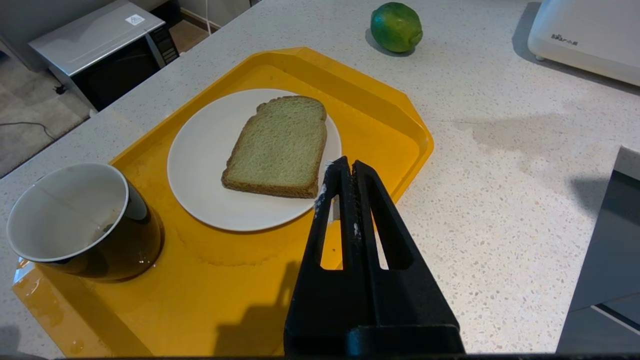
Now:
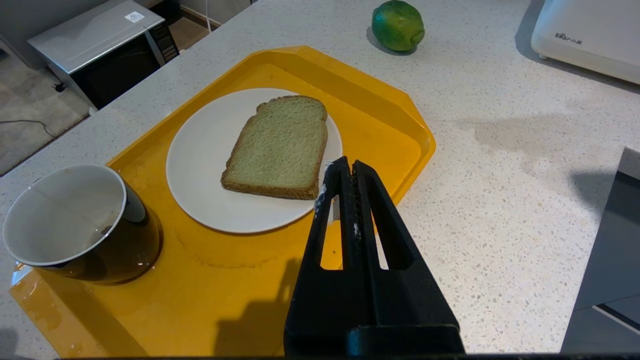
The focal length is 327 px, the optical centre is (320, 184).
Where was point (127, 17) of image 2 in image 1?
[127, 20]
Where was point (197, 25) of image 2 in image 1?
[197, 27]
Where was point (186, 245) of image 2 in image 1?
[187, 243]
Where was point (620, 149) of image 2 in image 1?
[616, 149]
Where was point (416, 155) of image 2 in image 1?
[414, 155]
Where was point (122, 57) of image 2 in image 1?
[122, 59]
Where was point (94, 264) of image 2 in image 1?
[96, 262]
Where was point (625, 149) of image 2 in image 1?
[621, 148]
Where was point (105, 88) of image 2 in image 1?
[105, 90]
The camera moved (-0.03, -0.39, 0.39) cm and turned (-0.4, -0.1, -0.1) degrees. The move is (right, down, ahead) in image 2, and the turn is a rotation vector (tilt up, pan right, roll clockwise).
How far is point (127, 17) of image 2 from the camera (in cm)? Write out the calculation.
In image 1: (127, 20)
Lens distortion: small
With the camera's turn undone = (127, 20) rotated by (0.4, 0.1, 0.1) degrees = (127, 17)
Shift in x = 127 - 127 = 0 px, too small to triangulate
Depth ≈ 146.3 cm
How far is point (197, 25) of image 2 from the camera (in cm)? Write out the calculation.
In image 1: (197, 27)
Lens distortion: small
With the camera's turn undone = (197, 27) rotated by (0.4, 0.1, 0.1) degrees = (198, 24)
Shift in x = 198 - 197 = 1 px, too small to triangulate
Depth ≈ 191.9 cm
